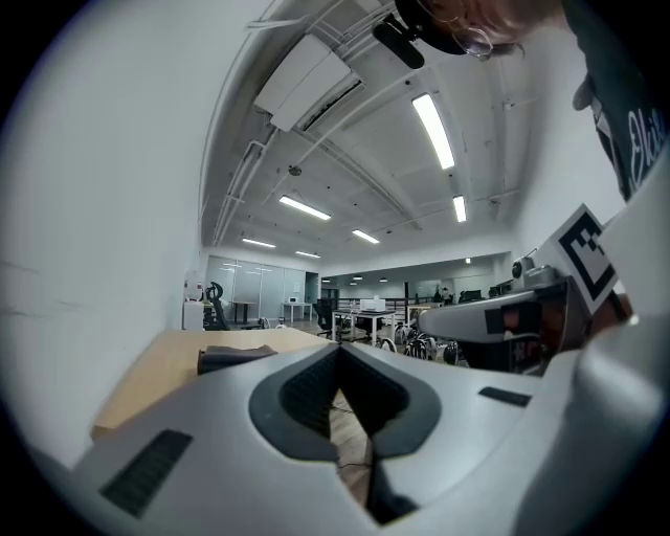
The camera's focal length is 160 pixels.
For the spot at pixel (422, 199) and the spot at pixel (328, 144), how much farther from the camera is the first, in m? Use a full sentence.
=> Relative to the spot at pixel (328, 144), the spot at pixel (422, 199) is further back by 1.41 meters.
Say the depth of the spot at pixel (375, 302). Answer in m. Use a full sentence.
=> In this image, the depth of the spot at pixel (375, 302) is roughly 3.00 meters.
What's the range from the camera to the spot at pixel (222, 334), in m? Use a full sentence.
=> From the viewpoint of this photo, the spot at pixel (222, 334) is 0.91 meters away.
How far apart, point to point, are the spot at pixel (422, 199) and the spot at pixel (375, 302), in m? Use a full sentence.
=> The spot at pixel (375, 302) lies at a distance from the spot at pixel (422, 199) of about 2.81 meters.
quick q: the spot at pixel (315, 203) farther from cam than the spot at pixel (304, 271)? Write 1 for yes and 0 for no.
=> 0
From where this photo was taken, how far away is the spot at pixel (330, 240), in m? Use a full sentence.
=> The spot at pixel (330, 240) has a depth from the camera of 5.92 meters.
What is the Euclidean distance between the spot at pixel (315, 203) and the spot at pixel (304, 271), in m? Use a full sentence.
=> The actual distance between the spot at pixel (315, 203) and the spot at pixel (304, 271) is close to 2.50 meters.
